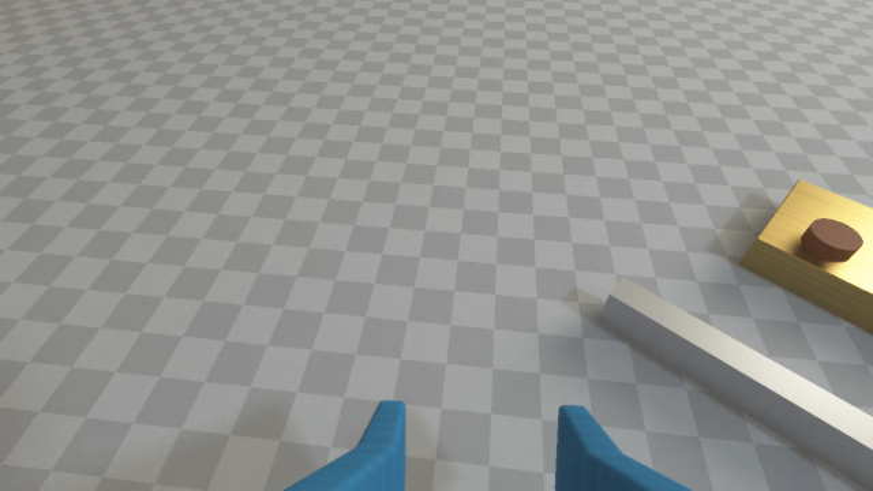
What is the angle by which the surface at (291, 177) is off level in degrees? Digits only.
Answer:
0
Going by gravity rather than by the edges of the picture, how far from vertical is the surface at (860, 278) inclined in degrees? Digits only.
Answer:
89
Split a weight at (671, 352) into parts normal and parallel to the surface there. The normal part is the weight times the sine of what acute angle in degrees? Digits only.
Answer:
0
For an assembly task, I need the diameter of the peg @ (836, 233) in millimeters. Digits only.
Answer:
19
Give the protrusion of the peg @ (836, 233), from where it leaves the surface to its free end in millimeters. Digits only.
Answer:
8
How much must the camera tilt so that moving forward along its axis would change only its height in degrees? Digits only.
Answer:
43
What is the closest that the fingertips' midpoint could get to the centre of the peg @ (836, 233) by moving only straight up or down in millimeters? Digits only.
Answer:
184
